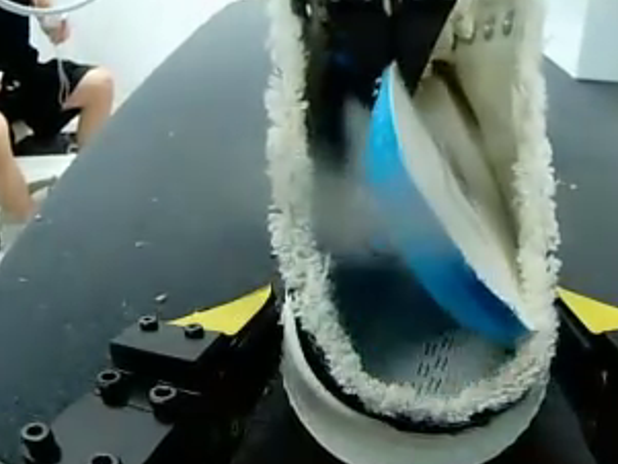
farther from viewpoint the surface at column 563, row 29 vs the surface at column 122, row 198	The surface at column 563, row 29.
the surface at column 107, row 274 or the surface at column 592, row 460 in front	The surface at column 592, row 460.
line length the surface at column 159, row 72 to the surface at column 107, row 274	0.251 meters.
